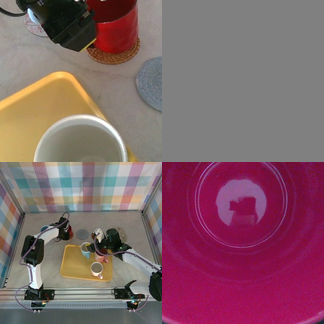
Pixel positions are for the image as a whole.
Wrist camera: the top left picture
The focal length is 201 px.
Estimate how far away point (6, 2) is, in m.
0.545
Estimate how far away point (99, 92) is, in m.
0.335
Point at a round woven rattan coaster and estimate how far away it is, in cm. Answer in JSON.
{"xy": [115, 57], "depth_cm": 36.9}
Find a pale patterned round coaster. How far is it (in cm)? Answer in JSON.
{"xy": [34, 26], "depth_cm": 46.1}
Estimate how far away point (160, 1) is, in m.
0.458
